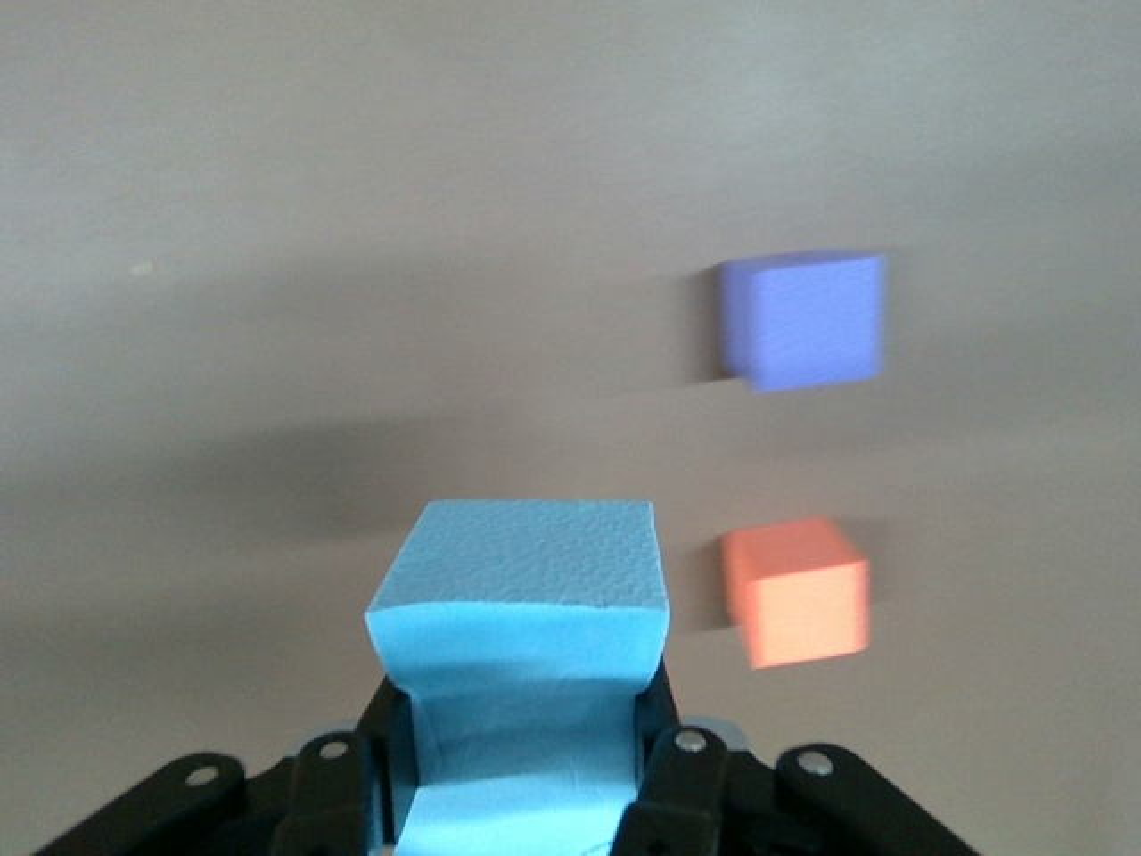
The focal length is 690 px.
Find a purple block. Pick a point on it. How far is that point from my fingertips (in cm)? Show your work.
Where the fingertips would meet: at (529, 682), depth ≈ 16.4 cm
Purple block: at (806, 320), depth ≈ 33.1 cm
Forward = object depth − fingertip depth = 33.1 − 16.4 = 16.7 cm
Right of the fingertips ≈ 12.2 cm
Down from the fingertips ≈ -11.3 cm
Straight-line distance = √(forward² + right² + down²) = √(16.7² + 12.2² + (-11.3)²) = 23.6 cm
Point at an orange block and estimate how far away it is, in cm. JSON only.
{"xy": [797, 591], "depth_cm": 38.7}
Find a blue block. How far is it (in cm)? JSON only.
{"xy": [521, 669], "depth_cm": 14.7}
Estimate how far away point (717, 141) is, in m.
0.36
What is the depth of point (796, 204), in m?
0.37
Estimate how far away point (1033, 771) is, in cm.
51.2
